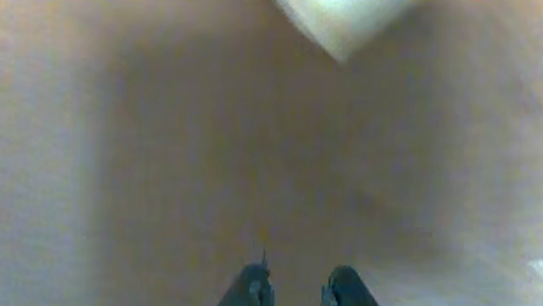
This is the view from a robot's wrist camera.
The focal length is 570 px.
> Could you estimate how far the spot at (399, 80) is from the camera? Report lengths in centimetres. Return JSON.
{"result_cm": 11.2}
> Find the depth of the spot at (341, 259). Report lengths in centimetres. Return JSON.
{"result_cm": 11.5}
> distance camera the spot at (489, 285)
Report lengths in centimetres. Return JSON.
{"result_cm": 11.5}
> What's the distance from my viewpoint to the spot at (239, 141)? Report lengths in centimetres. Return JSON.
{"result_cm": 11.4}
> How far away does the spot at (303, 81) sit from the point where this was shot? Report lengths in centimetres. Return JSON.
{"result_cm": 11.3}
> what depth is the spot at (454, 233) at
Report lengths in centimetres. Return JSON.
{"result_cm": 11.4}
